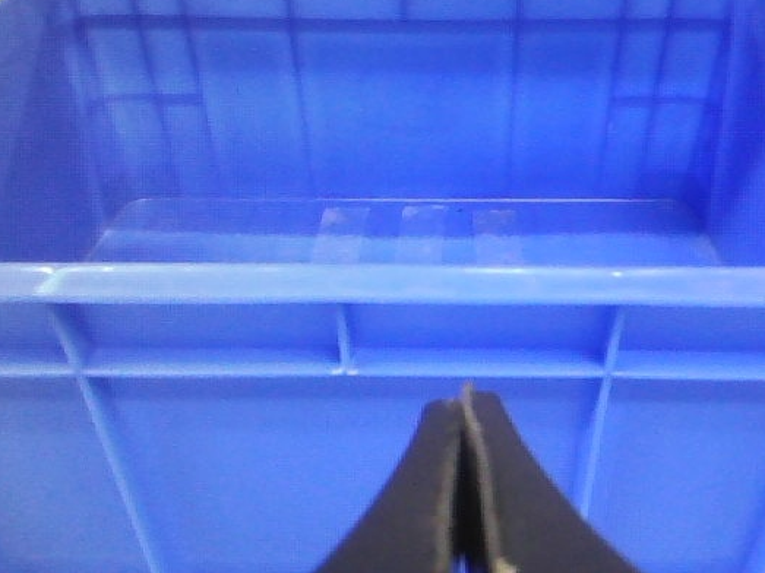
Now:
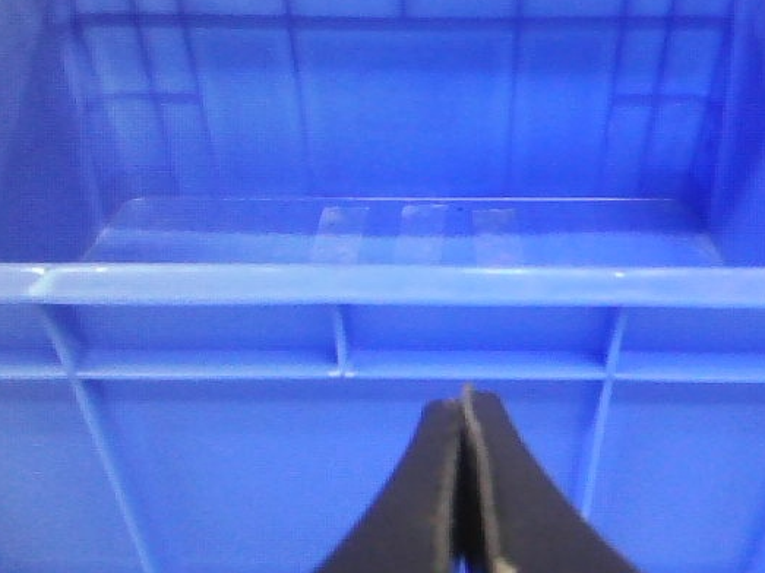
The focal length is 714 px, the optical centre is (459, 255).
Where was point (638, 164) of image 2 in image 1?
[637, 165]
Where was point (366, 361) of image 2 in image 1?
[368, 360]
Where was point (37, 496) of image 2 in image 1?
[43, 493]
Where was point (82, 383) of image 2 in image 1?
[89, 381]
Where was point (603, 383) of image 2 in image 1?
[602, 381]
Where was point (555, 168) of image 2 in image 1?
[554, 170]
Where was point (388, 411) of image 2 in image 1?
[390, 409]
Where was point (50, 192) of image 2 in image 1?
[53, 193]
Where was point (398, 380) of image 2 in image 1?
[400, 379]
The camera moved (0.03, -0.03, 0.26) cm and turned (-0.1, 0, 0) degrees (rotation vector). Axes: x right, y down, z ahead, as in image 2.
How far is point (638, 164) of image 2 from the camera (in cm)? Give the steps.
In image 1: (637, 165)
Lens distortion: small
With the camera's turn undone = (637, 165) rotated by (0.1, 0, 0) degrees = (637, 164)
Disparity in x = 637 - 638 = -1 px, too small to triangulate
Depth by eye ≈ 45.8 cm
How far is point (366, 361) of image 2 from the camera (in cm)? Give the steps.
In image 1: (368, 360)
Lens distortion: small
With the camera's turn undone = (368, 360) rotated by (0.1, 0, 0) degrees = (368, 359)
Disparity in x = 368 - 366 = 2 px, too small to triangulate
Depth by eye ≈ 17.3 cm
